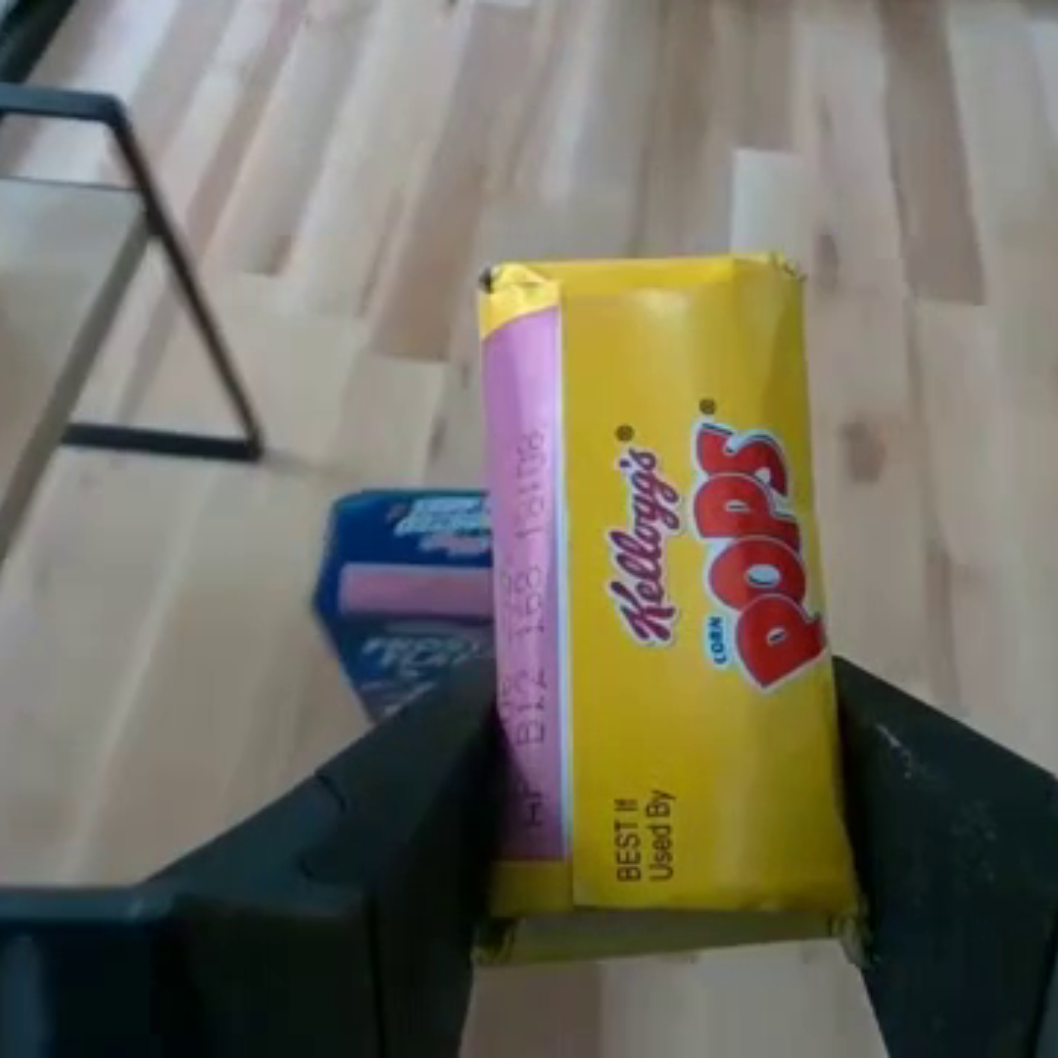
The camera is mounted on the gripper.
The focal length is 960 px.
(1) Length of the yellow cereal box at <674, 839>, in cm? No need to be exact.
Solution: close to 7 cm
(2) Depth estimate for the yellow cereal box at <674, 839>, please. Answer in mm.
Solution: The yellow cereal box at <674, 839> sits about 82 mm away.
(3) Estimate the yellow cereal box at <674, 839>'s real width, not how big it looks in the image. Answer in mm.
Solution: Roughly 30 mm.
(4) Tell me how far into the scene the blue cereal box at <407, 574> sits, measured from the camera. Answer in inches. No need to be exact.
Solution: 10 in from the camera.
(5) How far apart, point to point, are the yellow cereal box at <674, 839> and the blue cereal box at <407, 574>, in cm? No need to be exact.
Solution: About 18 cm apart.
